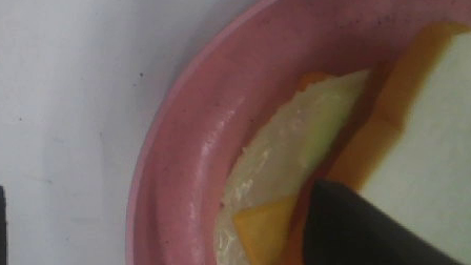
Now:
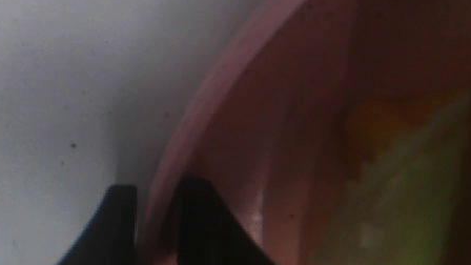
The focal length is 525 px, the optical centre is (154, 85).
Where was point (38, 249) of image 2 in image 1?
[113, 139]
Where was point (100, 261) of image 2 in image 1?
on the gripper
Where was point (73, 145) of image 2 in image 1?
[141, 74]
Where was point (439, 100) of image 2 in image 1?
[343, 59]
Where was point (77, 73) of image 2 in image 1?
[147, 31]
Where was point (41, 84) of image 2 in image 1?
[128, 37]
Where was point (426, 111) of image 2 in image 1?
[335, 64]
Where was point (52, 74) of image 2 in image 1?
[134, 31]
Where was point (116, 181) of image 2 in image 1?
[162, 98]
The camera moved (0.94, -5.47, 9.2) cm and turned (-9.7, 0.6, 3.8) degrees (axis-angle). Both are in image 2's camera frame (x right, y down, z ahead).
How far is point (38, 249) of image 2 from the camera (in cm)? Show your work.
Match in image 1: (113, 139)
Lens distortion: small
Without the rotation = (113, 139) rotated by (9.7, -0.6, -3.8) degrees = (108, 53)
Disparity in y = 53 − 249 = -196 px
Pixels from centre = 53 − 85 = -32 px
Depth = (focal length × move down − pixels from centre × move ahead) / disparity = (525 × (-5.47) − (-32) × 9.2) / (-196) = (-2871.75 − (-294.4)) / (-196) = -2577.35 / (-196) = 13.1 cm
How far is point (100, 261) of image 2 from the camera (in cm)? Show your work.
Match in image 1: it moves with the camera, so can't triangulate
Depth ≈ 8.3 cm
